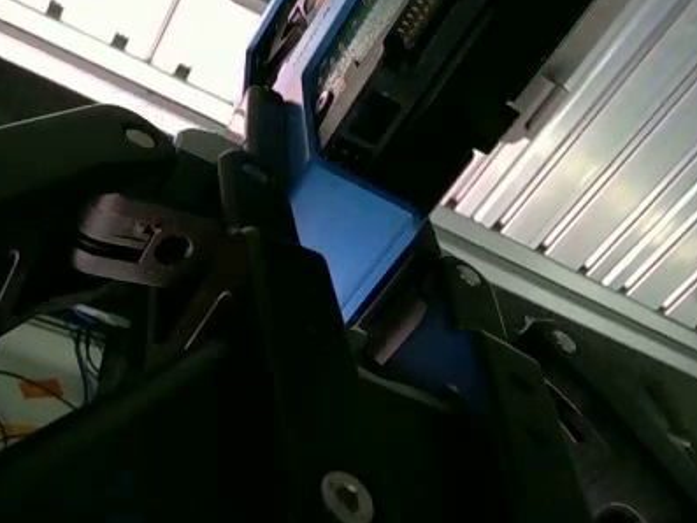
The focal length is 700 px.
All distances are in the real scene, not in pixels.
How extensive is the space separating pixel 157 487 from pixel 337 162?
8.0 cm

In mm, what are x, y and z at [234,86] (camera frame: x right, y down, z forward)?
(-68, -105, 407)

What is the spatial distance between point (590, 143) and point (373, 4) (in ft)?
1.152

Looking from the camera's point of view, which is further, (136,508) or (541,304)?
(541,304)

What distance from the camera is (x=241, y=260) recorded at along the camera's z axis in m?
0.093

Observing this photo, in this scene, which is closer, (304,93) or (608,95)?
(304,93)

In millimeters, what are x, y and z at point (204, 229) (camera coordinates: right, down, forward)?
(-23, -5, 109)

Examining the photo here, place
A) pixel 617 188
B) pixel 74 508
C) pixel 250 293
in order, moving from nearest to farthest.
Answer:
1. pixel 74 508
2. pixel 250 293
3. pixel 617 188

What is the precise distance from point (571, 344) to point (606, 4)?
334 mm

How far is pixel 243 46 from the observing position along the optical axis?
393 mm

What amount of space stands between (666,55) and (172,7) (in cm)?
29.5

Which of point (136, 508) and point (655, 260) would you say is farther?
point (655, 260)

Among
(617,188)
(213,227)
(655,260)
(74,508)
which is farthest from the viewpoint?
(655,260)

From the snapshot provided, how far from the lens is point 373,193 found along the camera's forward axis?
130mm

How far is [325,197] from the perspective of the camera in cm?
13.0

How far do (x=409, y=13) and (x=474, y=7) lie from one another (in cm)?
1.1

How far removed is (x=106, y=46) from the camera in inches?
15.07

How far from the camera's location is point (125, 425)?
6.9 centimetres

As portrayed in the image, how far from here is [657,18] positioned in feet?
1.364

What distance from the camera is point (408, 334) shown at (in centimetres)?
12.7

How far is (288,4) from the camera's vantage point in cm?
22.5

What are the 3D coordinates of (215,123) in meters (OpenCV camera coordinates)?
(-0.082, -0.085, 0.419)
